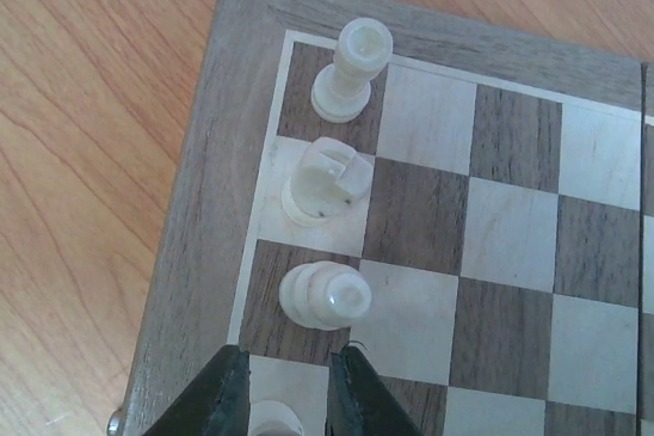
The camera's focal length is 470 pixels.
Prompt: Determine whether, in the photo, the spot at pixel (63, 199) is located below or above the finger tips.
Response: above

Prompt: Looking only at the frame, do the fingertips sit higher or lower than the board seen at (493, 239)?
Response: lower

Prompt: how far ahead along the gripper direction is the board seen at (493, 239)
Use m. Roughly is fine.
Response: 0.05

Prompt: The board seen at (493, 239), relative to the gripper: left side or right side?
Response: right

